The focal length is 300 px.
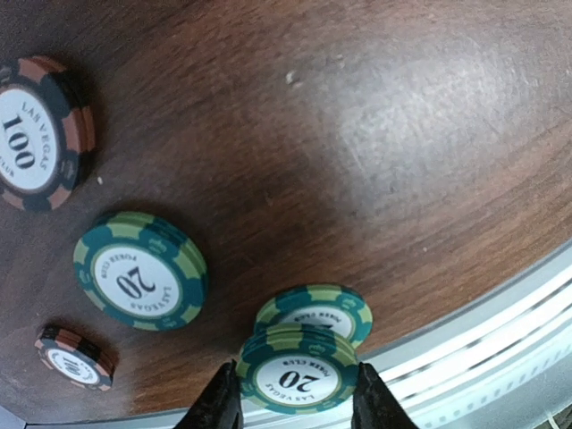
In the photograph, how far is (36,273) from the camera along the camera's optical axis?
7.8 centimetres

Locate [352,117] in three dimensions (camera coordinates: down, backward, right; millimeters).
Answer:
(-24, -63, 13)

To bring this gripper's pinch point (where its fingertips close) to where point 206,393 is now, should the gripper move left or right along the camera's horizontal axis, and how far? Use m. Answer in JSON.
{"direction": "left", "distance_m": 0.025}

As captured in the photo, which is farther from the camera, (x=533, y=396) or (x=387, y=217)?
(x=533, y=396)

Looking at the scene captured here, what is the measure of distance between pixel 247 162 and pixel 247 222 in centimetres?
1.6

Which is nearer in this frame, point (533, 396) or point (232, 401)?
point (232, 401)

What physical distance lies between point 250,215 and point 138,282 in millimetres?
37

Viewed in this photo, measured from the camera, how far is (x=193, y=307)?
0.080 meters

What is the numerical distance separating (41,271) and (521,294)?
0.191 metres

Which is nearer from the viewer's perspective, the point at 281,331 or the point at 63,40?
the point at 63,40

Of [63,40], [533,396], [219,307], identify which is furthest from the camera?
[533,396]

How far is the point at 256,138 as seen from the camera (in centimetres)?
6.4

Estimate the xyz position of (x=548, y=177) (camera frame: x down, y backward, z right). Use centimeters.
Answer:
(-1.5, -7.5, 8.5)

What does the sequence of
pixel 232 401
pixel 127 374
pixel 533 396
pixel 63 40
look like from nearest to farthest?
1. pixel 63 40
2. pixel 232 401
3. pixel 127 374
4. pixel 533 396

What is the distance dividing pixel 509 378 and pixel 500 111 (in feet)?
0.606

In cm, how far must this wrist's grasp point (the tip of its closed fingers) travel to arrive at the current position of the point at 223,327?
3.1

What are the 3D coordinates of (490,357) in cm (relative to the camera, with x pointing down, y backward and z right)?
(7.5, -13.2, 10.9)

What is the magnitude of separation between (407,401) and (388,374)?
0.047 m

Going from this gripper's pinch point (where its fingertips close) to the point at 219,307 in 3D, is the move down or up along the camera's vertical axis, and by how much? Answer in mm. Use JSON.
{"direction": "up", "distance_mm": 27}

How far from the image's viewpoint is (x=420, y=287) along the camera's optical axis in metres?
0.094

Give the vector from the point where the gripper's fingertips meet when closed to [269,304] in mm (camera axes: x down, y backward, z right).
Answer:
(-29, 5, -9)

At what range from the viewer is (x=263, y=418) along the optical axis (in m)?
0.141

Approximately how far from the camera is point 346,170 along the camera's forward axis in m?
0.070

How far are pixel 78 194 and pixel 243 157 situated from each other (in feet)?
0.153

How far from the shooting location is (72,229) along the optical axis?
0.233 ft

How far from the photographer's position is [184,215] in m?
0.072

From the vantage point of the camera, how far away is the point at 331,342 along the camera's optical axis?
0.267 ft
